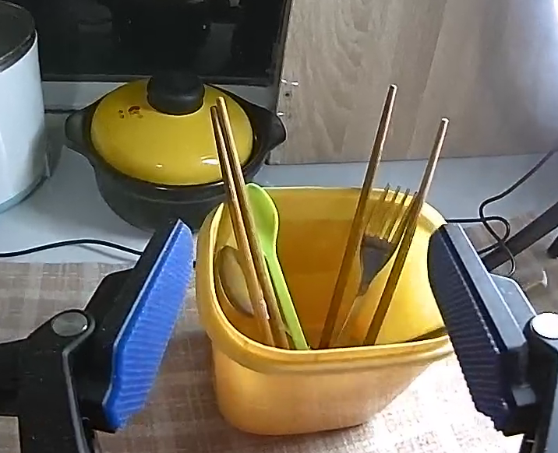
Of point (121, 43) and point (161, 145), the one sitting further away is point (121, 43).
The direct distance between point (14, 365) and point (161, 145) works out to 31.0cm.
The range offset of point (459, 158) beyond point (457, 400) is 24.9cm.
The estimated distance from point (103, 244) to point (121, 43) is 25.7cm.
